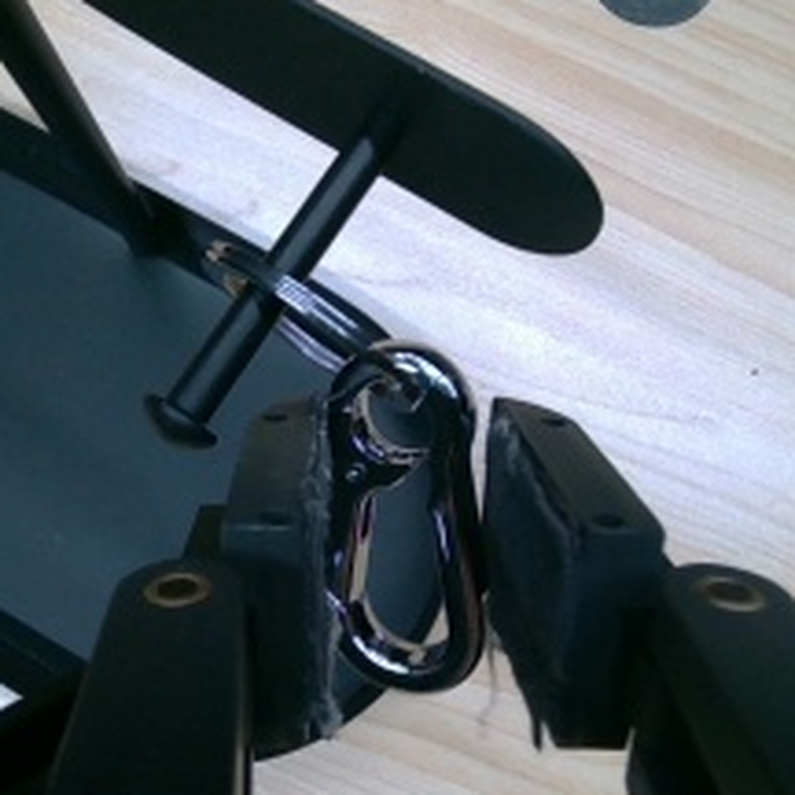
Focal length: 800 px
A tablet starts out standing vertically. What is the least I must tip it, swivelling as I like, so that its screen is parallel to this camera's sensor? 79°.
